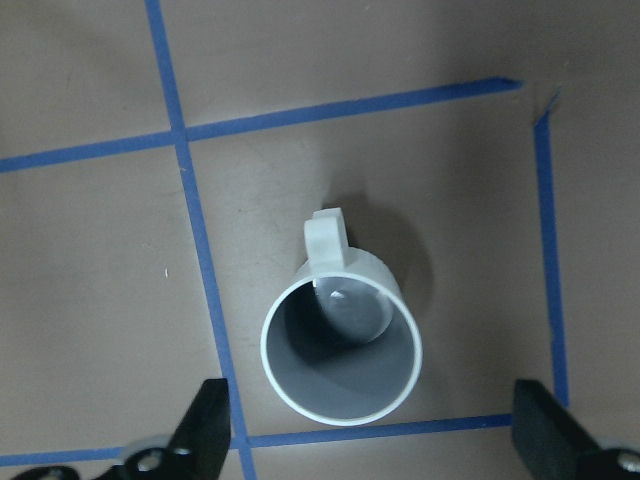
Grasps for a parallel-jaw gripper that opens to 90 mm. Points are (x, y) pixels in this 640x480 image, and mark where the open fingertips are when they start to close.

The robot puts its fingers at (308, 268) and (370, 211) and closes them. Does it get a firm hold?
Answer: No

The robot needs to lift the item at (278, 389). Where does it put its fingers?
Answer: [[253, 304], [301, 311]]

